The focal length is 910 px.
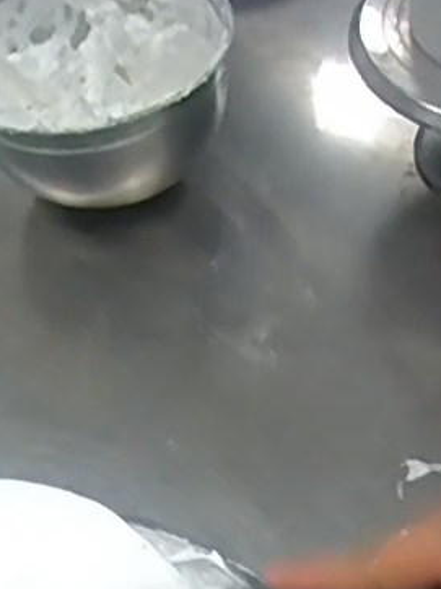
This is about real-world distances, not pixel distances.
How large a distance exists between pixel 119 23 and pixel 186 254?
0.756 feet

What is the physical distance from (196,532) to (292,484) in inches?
2.96

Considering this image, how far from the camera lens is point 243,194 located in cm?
88.3

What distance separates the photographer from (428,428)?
2.117 ft

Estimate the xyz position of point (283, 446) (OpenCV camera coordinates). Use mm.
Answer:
(46, 110, 647)

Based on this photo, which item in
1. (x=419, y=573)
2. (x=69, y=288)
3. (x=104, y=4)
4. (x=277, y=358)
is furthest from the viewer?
(x=104, y=4)

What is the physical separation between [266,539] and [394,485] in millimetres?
100

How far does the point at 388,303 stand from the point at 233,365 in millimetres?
129

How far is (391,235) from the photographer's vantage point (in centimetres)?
75.2

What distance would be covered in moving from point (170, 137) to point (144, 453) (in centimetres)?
30.3

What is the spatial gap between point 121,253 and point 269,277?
13.9 centimetres

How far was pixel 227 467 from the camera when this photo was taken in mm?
647

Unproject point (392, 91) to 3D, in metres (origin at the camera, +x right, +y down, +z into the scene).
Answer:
(0.131, -0.153, 0.698)

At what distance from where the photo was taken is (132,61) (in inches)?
33.63

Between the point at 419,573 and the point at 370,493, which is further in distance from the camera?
the point at 370,493

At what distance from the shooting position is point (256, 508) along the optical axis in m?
0.616

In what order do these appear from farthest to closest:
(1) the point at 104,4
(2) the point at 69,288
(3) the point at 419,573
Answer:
(1) the point at 104,4
(2) the point at 69,288
(3) the point at 419,573

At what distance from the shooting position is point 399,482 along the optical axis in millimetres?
628

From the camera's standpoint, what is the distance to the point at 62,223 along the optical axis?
0.820 meters

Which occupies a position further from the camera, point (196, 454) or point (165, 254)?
point (165, 254)

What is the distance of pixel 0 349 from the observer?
0.749 metres

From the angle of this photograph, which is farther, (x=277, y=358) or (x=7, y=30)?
(x=7, y=30)

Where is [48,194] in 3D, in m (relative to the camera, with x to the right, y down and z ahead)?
(-0.147, -0.084, 0.796)
